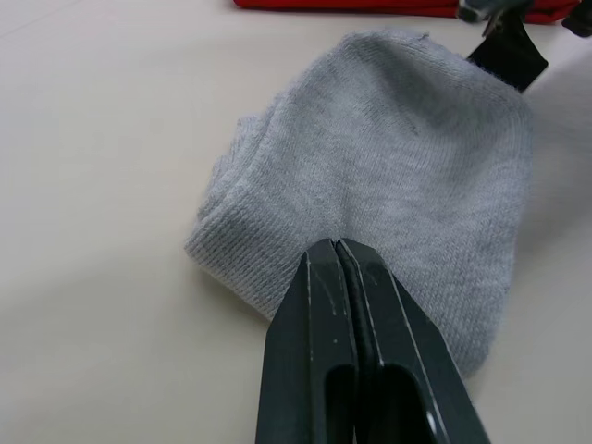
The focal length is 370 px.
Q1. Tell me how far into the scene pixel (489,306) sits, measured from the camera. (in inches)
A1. 3.3 in

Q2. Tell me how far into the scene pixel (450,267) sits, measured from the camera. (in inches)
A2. 3.6 in

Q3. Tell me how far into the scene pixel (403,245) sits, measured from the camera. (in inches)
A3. 3.9 in

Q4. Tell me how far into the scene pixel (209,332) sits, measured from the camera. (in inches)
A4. 3.8 in

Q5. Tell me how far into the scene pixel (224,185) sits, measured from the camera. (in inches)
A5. 3.6 in

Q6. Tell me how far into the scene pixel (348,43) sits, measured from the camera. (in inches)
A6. 4.9 in

